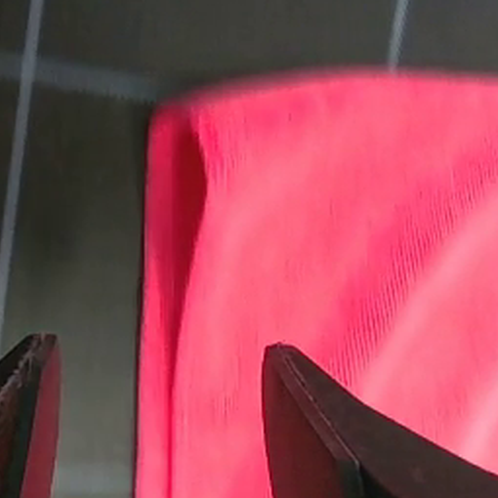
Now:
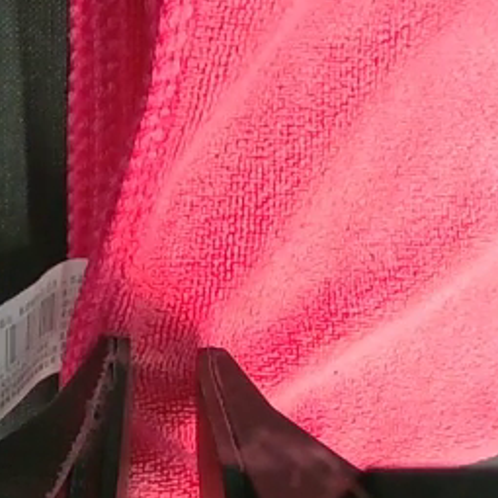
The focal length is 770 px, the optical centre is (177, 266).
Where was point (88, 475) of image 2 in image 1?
on the gripper
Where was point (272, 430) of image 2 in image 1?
on the gripper
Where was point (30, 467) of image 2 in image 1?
on the gripper
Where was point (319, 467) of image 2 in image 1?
on the gripper
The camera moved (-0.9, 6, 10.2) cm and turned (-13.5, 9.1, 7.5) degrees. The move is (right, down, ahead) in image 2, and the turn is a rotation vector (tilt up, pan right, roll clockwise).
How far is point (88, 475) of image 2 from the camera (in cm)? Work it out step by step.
In image 1: it moves with the camera, so can't triangulate
Estimated depth ≈ 8.7 cm
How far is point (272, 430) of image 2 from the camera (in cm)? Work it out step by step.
In image 1: it moves with the camera, so can't triangulate
Estimated depth ≈ 9.9 cm
